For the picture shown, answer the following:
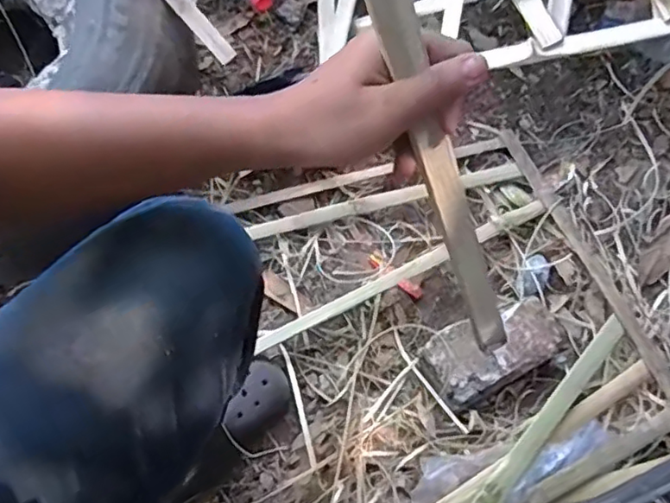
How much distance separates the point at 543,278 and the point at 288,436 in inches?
15.92

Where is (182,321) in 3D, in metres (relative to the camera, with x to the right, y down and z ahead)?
(-0.092, 0.042, 0.358)

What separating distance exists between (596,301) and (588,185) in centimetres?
18.2

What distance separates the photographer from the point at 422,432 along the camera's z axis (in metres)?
0.749

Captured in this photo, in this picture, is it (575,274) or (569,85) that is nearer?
(575,274)

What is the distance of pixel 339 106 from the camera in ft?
1.024

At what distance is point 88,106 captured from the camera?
1.084ft

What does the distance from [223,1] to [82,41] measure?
1.064 ft

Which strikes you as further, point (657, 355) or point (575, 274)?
point (575, 274)

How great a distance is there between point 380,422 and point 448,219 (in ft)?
1.540

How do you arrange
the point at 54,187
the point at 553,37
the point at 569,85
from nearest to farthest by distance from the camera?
the point at 54,187 → the point at 553,37 → the point at 569,85

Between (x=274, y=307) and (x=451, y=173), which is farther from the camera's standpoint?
(x=274, y=307)

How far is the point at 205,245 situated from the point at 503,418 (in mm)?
528

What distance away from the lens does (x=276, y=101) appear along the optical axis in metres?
0.332

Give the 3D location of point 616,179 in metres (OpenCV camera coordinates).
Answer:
(0.419, -0.108, 0.881)

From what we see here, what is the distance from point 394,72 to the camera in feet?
1.007

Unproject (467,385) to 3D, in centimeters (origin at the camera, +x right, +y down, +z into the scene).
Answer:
(16.4, 16.6, 72.9)

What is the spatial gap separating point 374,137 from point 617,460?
0.594m

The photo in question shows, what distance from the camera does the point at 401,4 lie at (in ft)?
0.955

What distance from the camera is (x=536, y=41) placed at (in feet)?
2.696

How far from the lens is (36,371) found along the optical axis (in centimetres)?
37.4

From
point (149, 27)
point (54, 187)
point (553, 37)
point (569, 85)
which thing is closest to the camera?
point (54, 187)

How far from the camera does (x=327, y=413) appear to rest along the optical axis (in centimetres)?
77.3
